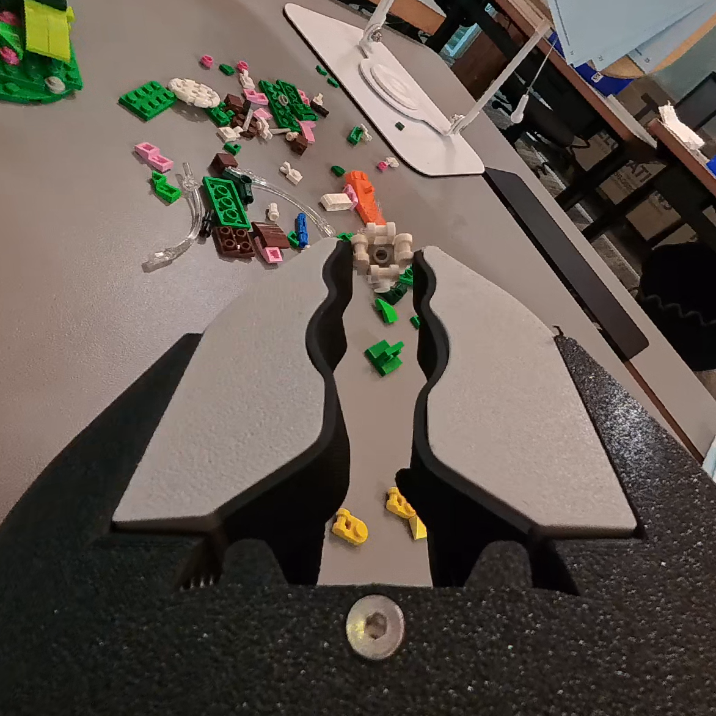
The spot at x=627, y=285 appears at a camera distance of 321.7 centimeters.
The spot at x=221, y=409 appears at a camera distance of 8.1 centimeters.
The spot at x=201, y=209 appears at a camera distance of 23.5 centimeters.
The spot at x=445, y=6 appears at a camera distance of 189.1 centimeters.
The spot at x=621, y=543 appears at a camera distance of 6.4 centimeters.
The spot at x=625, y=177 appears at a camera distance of 365.4 centimeters.
